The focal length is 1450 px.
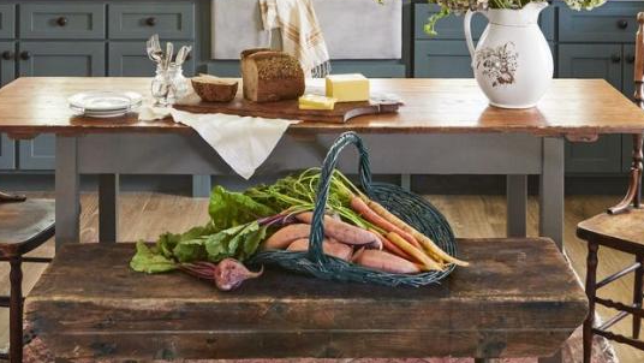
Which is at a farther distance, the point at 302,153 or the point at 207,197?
the point at 207,197

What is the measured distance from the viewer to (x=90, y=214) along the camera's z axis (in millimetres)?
6109

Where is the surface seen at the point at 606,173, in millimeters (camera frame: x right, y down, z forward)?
(1259, -34, 6453)

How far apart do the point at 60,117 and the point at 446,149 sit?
94 cm

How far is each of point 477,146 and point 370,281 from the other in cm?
77

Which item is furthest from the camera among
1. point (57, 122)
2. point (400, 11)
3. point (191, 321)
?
point (400, 11)

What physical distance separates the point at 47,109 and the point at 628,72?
11.2 ft

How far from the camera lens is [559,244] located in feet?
11.7

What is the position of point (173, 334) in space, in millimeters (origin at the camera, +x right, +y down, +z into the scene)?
(-285, 295, 2789)

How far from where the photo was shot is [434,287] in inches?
114

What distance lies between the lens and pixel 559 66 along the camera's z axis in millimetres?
6355

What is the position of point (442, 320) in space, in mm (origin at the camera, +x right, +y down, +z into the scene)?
(233, 268, 2808)

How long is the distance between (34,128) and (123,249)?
1.47 ft

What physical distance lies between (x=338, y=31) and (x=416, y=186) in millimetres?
879

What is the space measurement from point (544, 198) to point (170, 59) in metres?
1.04

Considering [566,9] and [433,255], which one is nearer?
[433,255]

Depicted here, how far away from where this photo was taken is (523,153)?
354 centimetres

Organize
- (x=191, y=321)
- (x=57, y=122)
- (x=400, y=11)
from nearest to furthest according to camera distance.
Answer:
(x=191, y=321) → (x=57, y=122) → (x=400, y=11)

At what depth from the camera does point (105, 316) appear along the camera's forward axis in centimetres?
279

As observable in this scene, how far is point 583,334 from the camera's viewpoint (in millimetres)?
4017

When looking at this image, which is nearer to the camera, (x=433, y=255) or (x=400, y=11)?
(x=433, y=255)

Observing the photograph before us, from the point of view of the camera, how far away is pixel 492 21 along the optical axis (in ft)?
12.1

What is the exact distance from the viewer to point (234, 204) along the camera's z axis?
3.11 metres
